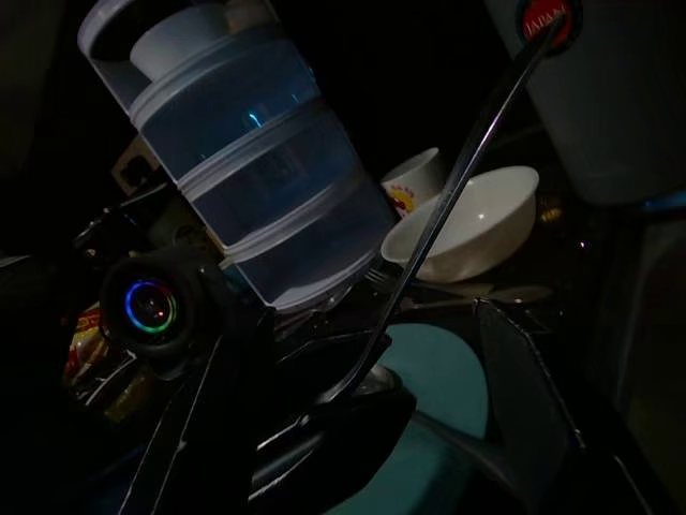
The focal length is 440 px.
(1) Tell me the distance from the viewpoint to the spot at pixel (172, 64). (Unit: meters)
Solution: 0.488 m
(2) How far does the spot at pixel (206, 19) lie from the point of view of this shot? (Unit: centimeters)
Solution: 48.3 cm
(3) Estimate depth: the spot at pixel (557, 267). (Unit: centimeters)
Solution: 33.1 cm
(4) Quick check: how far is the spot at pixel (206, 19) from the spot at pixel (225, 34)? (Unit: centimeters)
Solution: 2.6 cm
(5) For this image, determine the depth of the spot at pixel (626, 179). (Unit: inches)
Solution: 13.6 in
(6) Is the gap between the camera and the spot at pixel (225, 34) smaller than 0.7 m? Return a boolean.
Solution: True
